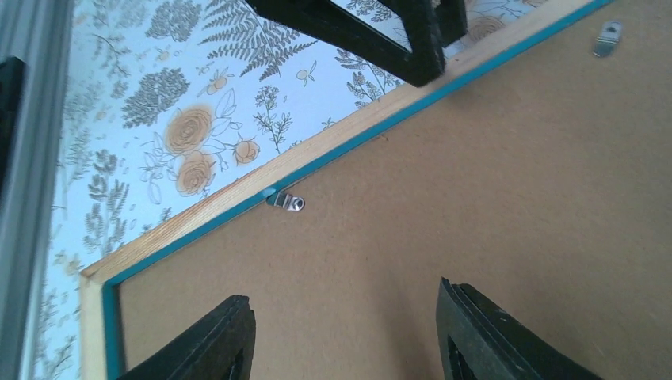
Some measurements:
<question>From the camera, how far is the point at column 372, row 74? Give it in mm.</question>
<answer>214 millimetres.</answer>
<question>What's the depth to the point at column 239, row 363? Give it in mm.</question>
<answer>83 millimetres.</answer>
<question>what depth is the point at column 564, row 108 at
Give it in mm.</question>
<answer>155 millimetres.</answer>
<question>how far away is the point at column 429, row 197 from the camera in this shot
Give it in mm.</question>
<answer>158 millimetres.</answer>
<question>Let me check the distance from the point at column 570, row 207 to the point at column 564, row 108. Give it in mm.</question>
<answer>50 millimetres.</answer>
